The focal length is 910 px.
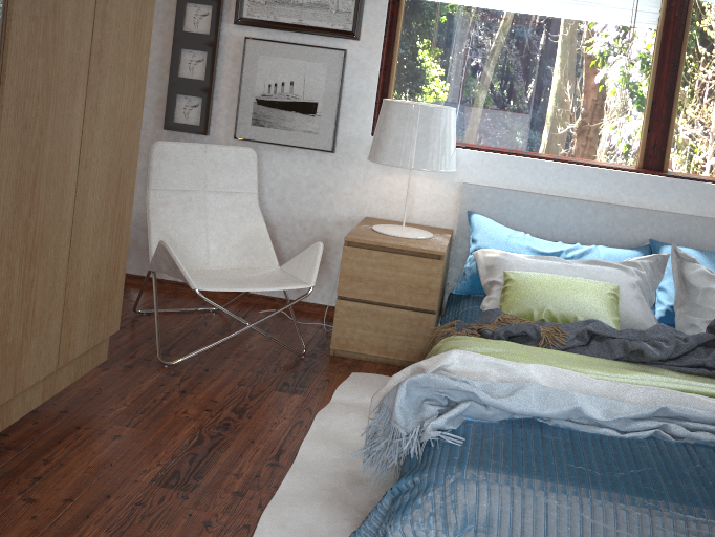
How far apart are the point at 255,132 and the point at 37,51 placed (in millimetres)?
2157

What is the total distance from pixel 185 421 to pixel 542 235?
1.97 m

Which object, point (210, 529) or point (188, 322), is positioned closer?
point (210, 529)

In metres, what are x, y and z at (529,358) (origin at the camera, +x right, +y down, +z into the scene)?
(0.54, 0.28, 2.91)

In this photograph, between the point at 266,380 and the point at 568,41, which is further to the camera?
the point at 568,41

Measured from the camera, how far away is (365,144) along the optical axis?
4.41 m

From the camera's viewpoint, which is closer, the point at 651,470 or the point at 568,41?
the point at 651,470

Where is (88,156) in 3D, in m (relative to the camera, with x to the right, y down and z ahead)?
(-0.80, -0.33, 2.73)

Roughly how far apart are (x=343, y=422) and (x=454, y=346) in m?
0.51

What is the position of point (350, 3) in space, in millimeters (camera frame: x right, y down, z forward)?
(-35, -1261, 4255)

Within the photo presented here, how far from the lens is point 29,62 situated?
2.29 metres

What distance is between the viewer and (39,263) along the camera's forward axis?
2.56m

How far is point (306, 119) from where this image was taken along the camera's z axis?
4395 mm

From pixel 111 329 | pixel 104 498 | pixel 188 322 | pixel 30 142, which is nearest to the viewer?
pixel 30 142

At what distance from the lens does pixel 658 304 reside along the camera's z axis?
157 inches

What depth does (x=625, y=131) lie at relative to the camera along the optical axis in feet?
14.2

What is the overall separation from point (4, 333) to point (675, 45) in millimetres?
3234

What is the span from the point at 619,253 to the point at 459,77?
115 cm

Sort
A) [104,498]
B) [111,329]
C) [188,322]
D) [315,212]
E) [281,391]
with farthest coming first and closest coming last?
[315,212], [188,322], [281,391], [111,329], [104,498]

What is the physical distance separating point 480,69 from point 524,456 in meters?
2.47

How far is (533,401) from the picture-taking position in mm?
2575

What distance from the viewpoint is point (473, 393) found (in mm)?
2558

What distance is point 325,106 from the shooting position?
4.37 metres
